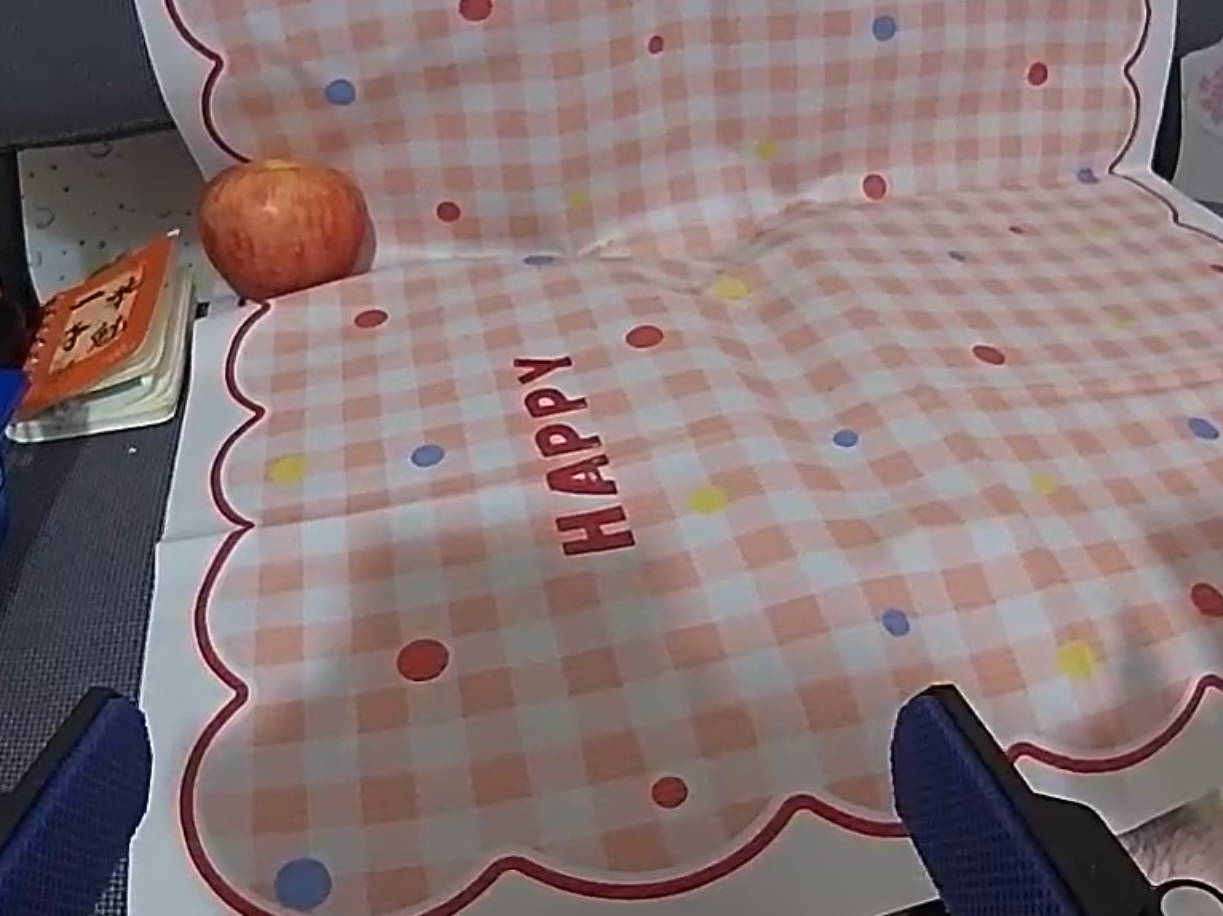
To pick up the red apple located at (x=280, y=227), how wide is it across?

81 millimetres.

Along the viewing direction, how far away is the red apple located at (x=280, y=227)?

441 millimetres.

